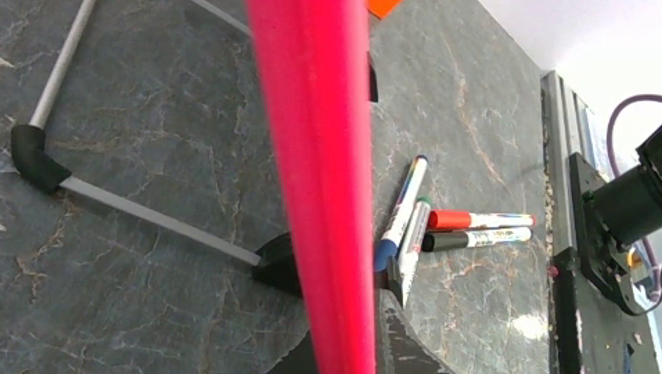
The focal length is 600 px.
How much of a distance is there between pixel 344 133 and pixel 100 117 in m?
0.22

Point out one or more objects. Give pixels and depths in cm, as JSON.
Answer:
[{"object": "red strip", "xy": [305, 101], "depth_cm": 5.0}]

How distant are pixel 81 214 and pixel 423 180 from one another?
234 mm

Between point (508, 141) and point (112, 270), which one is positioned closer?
point (112, 270)

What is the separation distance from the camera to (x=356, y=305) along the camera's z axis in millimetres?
67

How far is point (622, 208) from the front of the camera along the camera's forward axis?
54.0 cm

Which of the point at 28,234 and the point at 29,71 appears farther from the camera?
the point at 29,71

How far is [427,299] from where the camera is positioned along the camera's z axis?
0.33 metres

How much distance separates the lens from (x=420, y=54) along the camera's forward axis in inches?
20.42

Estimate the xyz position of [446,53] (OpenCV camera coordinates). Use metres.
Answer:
(0.109, -0.125, 0.566)

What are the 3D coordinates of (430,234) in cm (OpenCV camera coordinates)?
(6.0, 2.9, 35.8)

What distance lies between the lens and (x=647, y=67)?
792mm

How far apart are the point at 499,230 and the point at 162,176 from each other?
0.25 meters

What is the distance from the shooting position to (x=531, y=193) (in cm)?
51.8

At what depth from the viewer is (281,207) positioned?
29.3 centimetres

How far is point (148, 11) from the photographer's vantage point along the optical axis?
12.20 inches

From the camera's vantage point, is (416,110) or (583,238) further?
(583,238)
